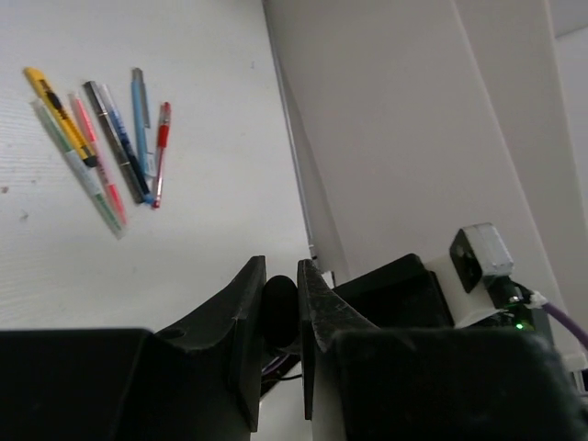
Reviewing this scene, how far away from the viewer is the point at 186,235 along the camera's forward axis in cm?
48.3

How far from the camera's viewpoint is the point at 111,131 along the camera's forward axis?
0.40 meters

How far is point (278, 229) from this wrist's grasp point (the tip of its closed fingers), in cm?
55.5

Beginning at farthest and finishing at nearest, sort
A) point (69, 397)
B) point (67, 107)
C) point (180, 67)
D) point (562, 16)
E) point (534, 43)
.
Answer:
point (562, 16) > point (534, 43) > point (180, 67) > point (67, 107) > point (69, 397)

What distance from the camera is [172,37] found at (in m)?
0.52

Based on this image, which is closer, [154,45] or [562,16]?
[154,45]

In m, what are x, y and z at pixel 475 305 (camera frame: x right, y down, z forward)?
(0.133, 0.059, 0.265)

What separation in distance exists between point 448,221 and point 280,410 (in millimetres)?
513

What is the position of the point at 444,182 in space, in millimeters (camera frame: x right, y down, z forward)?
(320, -94, 778)

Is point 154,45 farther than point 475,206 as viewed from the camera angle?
No

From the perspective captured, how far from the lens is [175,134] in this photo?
49.4 centimetres

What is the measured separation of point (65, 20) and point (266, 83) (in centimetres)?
43.2

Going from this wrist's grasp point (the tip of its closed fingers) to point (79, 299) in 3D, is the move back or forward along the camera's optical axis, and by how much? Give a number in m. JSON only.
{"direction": "forward", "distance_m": 0.194}

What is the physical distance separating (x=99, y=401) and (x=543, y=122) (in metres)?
0.90

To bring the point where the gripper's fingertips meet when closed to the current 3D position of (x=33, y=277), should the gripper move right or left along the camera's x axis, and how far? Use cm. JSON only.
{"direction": "left", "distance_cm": 22.5}

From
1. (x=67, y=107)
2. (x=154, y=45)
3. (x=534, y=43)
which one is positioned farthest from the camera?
(x=534, y=43)

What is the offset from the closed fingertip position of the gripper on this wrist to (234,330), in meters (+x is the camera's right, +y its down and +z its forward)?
(-0.008, 0.006, -0.072)

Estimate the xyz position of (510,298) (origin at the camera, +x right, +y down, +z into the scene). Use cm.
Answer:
(14.9, 5.0, 24.8)

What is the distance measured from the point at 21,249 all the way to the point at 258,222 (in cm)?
37.7

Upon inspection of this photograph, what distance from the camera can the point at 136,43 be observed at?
0.46 meters

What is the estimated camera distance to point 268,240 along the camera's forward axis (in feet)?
2.19

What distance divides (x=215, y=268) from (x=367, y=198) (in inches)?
17.47

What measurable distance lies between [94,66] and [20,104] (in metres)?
0.10

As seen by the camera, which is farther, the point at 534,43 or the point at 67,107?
the point at 534,43

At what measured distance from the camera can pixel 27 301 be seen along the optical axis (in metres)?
0.30

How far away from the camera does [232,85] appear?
25.26 inches

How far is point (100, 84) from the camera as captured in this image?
1.309 ft
